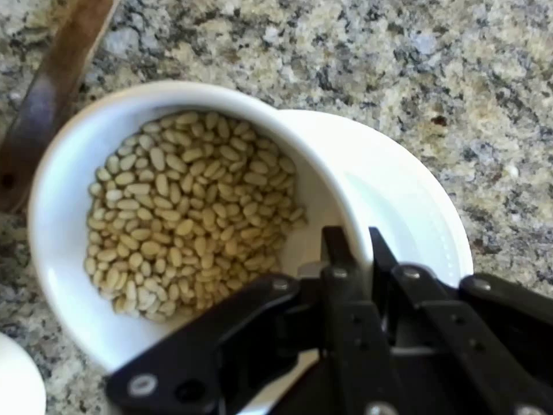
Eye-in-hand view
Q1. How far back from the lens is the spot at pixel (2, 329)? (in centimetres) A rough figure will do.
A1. 26 cm

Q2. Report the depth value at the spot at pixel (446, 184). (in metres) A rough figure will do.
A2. 0.22 m

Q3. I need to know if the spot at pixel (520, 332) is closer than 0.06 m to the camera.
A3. no

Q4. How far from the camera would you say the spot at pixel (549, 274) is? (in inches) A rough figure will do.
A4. 9 in

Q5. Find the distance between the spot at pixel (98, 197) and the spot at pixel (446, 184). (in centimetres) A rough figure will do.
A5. 17 cm

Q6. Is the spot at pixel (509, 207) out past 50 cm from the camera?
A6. no

